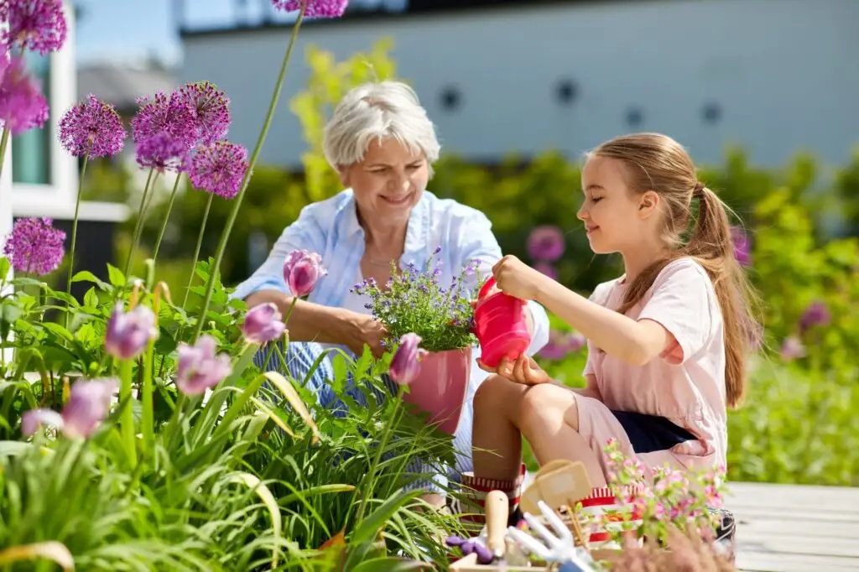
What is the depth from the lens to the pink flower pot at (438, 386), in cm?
214.6
